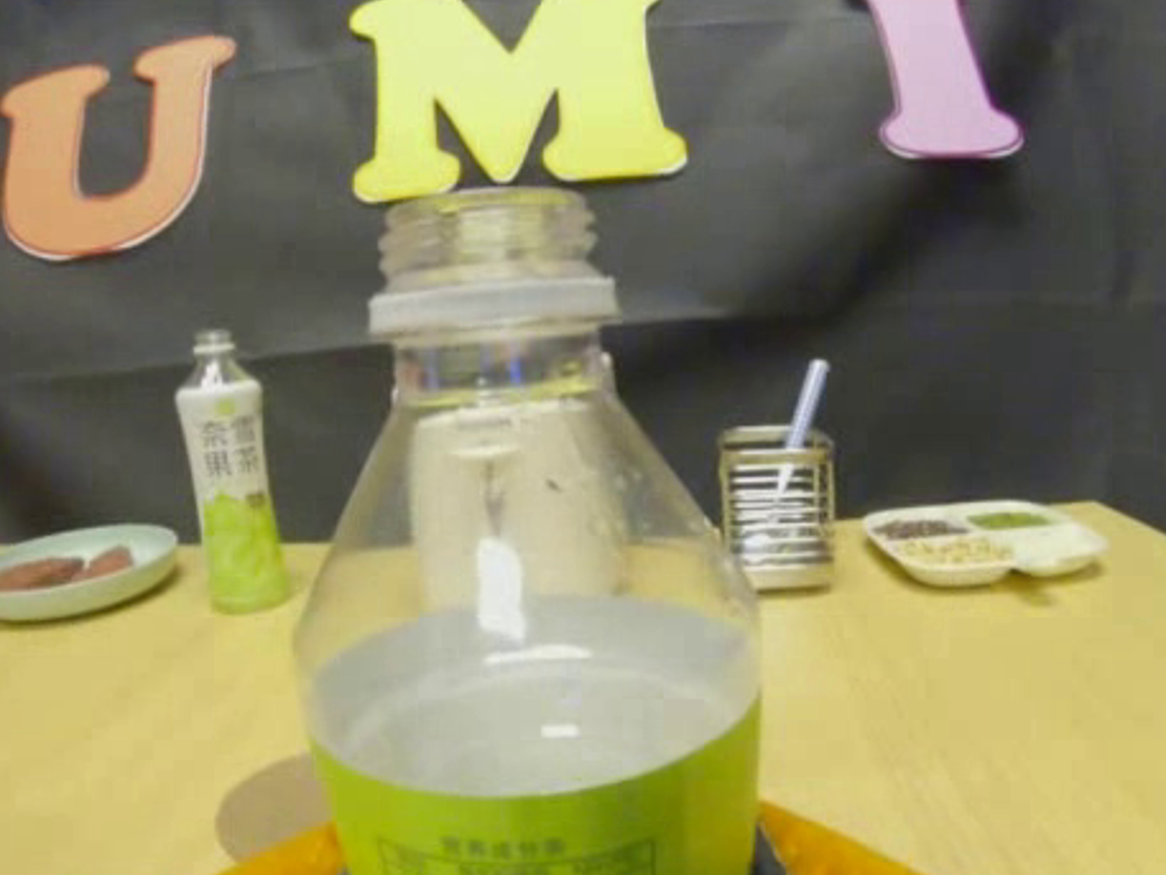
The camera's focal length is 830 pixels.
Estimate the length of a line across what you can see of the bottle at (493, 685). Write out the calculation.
True size ~ 6.0 cm
Edges: (305, 690), (757, 679)
Size in pixels = sqrt((757 - 305)**2 + (690 - 679)**2) = 452 px
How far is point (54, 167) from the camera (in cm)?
75.9
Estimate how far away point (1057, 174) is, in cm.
66.4
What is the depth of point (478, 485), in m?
0.104
